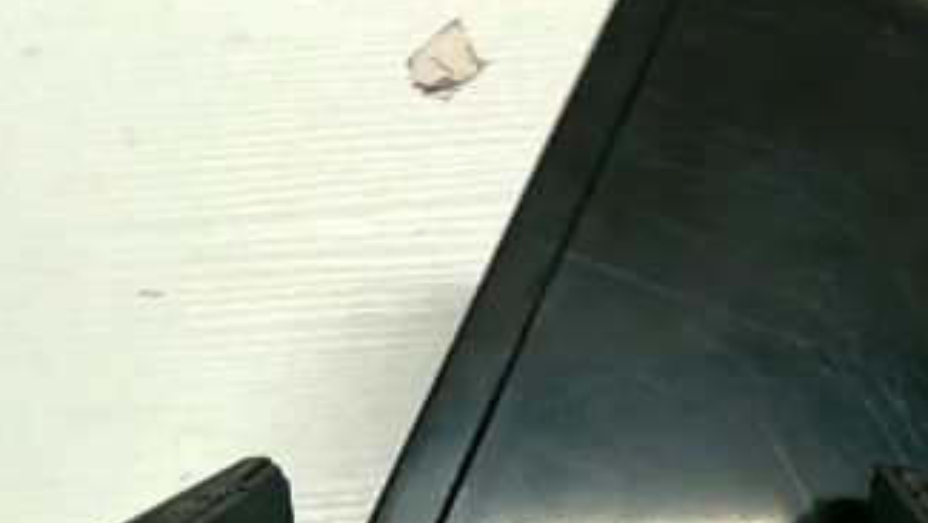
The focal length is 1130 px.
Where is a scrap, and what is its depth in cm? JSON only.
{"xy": [444, 55], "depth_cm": 37.3}
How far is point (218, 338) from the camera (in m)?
0.325
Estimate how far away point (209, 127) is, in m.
0.347
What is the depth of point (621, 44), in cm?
16.1
